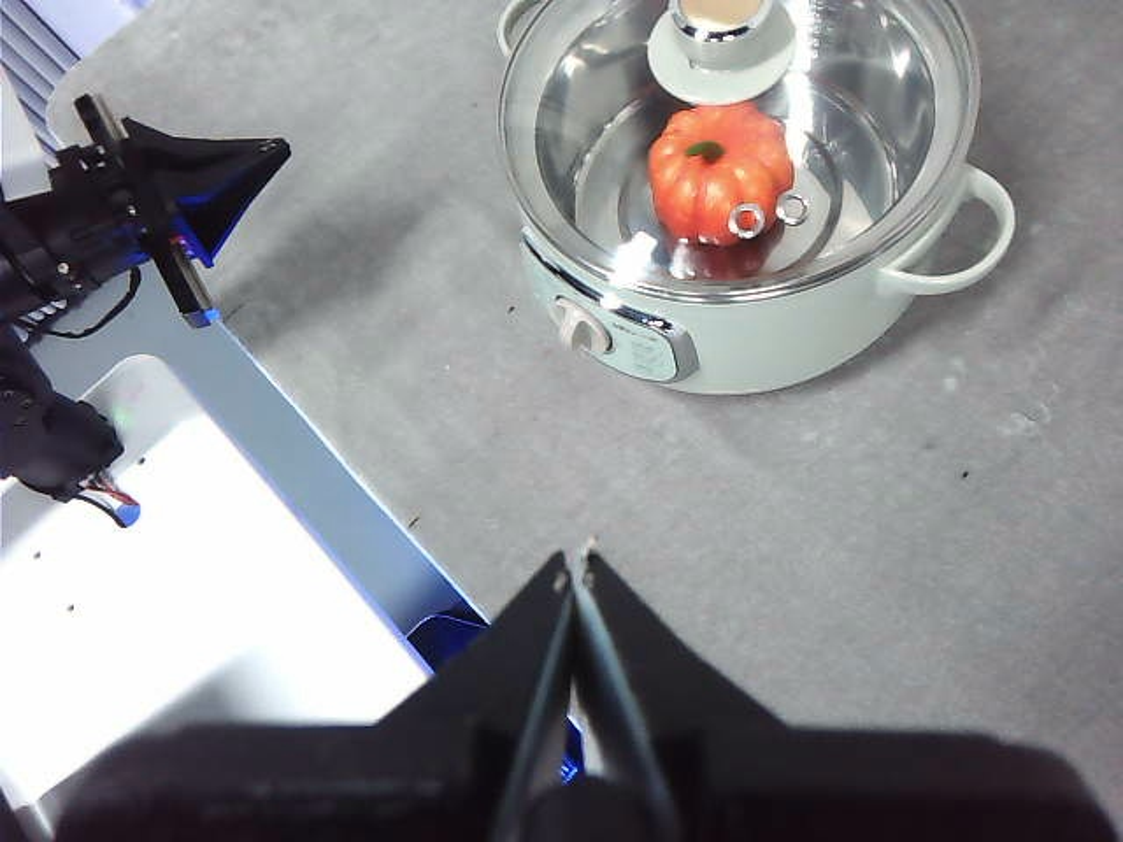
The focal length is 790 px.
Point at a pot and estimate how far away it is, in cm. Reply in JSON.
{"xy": [772, 335], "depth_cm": 39.6}
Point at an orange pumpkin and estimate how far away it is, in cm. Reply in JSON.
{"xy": [720, 171], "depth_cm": 42.7}
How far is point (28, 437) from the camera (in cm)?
48.6
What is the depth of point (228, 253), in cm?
60.2
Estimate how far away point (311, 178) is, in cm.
61.4
